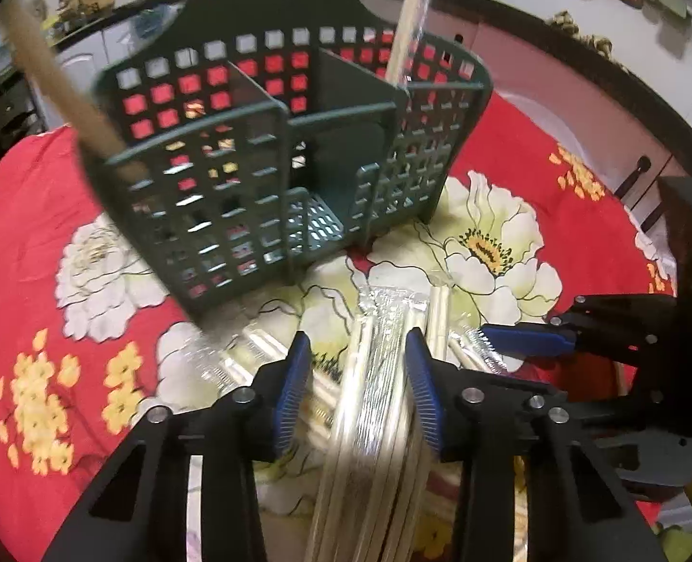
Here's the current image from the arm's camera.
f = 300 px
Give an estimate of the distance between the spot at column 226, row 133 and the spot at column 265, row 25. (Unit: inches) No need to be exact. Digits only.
3

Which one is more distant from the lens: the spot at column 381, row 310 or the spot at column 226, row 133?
spot at column 381, row 310

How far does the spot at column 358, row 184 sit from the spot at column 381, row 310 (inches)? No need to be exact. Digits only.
3

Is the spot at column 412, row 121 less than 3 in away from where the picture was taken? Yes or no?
No.

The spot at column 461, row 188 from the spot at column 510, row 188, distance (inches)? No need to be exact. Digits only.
2

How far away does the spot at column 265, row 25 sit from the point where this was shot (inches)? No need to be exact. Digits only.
4

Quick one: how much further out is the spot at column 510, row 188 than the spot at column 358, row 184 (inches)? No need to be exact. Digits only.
4

